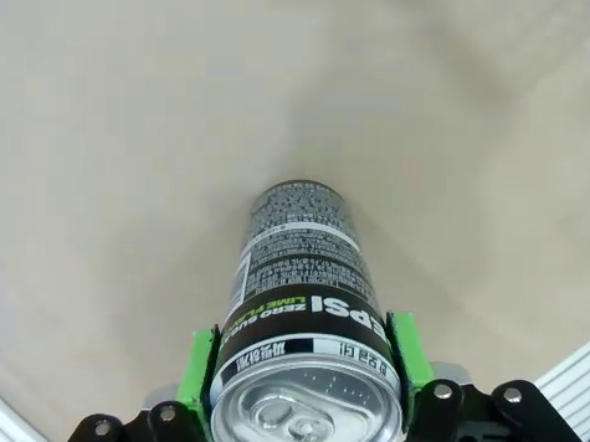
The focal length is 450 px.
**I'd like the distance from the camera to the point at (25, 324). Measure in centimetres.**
28.4 centimetres

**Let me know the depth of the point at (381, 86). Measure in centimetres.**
21.9 centimetres

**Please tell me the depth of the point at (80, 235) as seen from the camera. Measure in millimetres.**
255 millimetres

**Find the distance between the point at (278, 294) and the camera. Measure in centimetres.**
12.8 centimetres

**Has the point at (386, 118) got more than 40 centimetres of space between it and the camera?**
Nope

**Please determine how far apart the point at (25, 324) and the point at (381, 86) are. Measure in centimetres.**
28.9 centimetres

